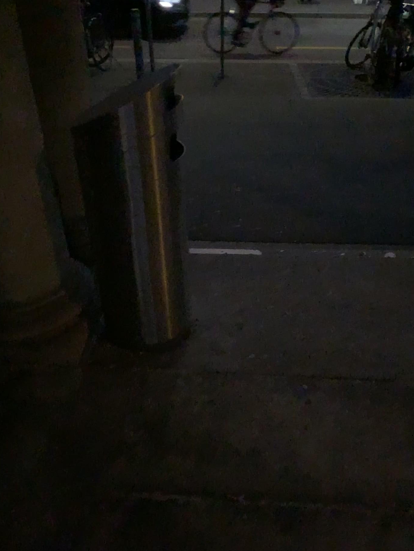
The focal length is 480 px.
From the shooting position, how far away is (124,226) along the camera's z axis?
1640 millimetres

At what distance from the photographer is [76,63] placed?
2081 millimetres

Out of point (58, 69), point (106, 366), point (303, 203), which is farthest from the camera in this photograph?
point (303, 203)

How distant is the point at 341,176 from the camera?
12.7 ft

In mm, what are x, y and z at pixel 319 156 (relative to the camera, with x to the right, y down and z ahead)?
(997, -1062, 4255)

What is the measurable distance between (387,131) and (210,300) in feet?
11.7

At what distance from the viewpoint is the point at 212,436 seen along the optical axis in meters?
1.63

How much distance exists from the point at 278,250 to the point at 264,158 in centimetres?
181

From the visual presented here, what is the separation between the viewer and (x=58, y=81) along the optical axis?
205 cm

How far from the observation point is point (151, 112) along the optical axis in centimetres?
149

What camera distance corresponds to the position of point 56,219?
6.14ft

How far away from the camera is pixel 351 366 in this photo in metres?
1.88

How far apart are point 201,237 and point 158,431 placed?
5.22 ft

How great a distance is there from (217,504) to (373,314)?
1125 millimetres

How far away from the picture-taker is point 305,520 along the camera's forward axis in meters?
1.39

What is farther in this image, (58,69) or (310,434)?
(58,69)

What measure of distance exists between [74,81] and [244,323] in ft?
4.24

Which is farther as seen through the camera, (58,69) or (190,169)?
(190,169)

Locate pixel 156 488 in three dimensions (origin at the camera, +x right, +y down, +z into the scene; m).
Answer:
(-0.16, 0.66, 1.48)

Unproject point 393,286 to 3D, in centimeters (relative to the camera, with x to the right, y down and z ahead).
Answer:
(90, 6, 231)

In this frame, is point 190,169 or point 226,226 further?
point 190,169

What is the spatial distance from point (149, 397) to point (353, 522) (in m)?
0.79

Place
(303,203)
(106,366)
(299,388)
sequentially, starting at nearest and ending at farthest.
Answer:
(299,388) < (106,366) < (303,203)
